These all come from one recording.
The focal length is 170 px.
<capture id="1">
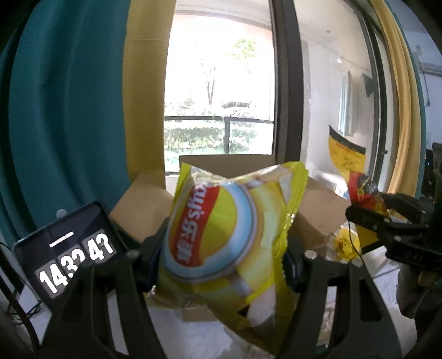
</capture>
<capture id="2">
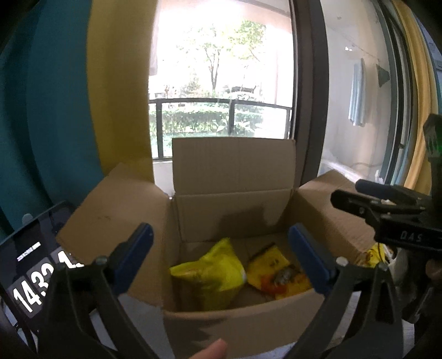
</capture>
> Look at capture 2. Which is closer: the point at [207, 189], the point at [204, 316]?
the point at [204, 316]
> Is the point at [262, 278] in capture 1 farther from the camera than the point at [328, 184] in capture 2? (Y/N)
N
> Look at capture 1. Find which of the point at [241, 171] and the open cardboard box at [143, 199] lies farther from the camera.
the point at [241, 171]
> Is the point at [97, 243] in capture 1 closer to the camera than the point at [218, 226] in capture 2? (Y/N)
Y
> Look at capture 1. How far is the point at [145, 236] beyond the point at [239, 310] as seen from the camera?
146 mm
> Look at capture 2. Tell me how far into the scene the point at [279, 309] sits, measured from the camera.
122 mm
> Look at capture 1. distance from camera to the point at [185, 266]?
71 mm
